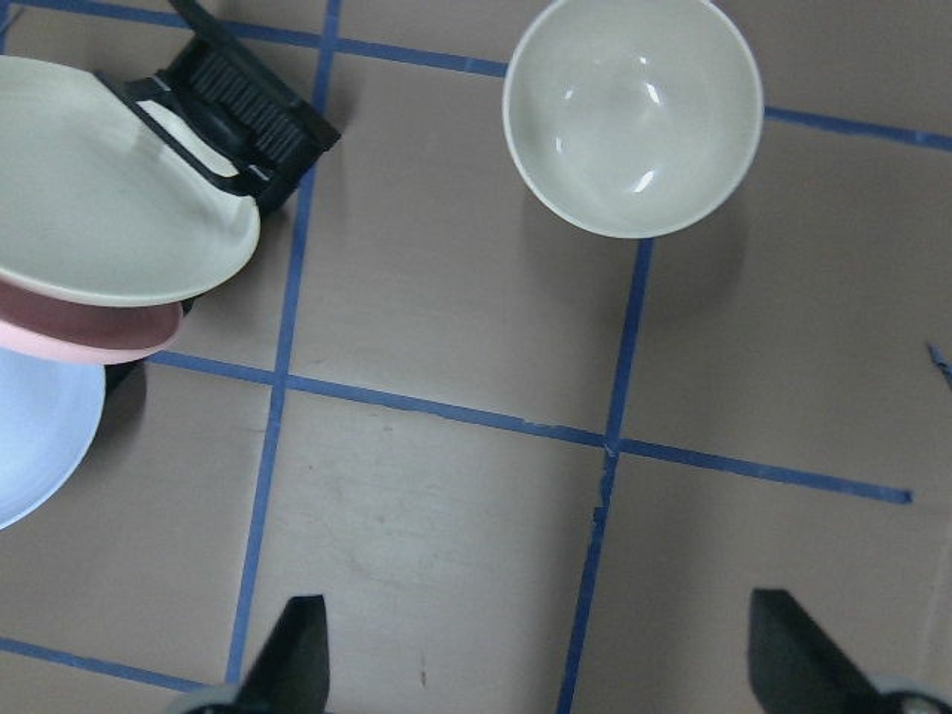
- Does the plate at pixel column 110, row 223 lie on the left-hand or right-hand side of the gripper?
- Left.
- In the wrist cam view, is the plate at pixel column 110, row 223 up or down from where the gripper points, and by how much (inches)?
- Up 4.3 in.
- Let me know the depth of the plate at pixel column 110, row 223. Report lengths in inches.
- 16.2 in.
